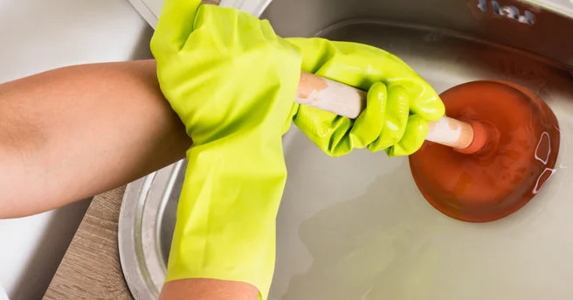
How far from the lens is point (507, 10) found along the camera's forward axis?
77 centimetres

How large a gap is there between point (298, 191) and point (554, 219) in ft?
1.12

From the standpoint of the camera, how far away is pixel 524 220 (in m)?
0.80

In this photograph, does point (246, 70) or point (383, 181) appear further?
point (383, 181)

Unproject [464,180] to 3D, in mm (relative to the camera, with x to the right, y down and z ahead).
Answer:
(226, 39, 805)

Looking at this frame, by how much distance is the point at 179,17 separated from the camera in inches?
22.8

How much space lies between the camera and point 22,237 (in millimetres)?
807

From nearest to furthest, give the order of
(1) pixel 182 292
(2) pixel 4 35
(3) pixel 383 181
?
(1) pixel 182 292 → (2) pixel 4 35 → (3) pixel 383 181

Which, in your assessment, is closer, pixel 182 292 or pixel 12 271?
pixel 182 292

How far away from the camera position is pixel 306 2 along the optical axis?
34.1 inches

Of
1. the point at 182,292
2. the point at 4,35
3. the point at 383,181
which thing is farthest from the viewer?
the point at 383,181

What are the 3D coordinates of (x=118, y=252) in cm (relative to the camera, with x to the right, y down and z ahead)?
(-19, 12, 76)

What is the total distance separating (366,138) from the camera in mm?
651

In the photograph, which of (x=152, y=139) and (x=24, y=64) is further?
(x=24, y=64)

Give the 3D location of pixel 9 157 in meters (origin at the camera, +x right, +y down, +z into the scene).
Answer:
(-0.22, 0.01, 0.54)

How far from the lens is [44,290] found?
862mm

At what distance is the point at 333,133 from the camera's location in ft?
2.23

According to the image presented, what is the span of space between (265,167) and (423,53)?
1.40ft

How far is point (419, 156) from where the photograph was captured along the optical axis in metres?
0.84

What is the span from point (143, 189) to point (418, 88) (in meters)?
0.35

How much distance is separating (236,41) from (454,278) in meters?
0.44

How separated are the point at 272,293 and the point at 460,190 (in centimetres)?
28

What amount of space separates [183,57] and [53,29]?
28cm
